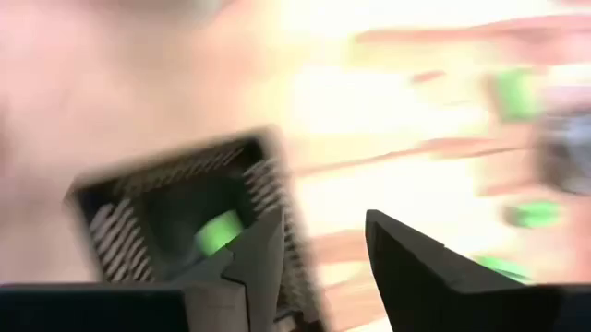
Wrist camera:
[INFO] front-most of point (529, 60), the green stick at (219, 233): The green stick at (219, 233).
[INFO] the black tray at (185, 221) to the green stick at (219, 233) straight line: 1 inch.
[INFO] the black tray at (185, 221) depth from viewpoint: 9 inches.
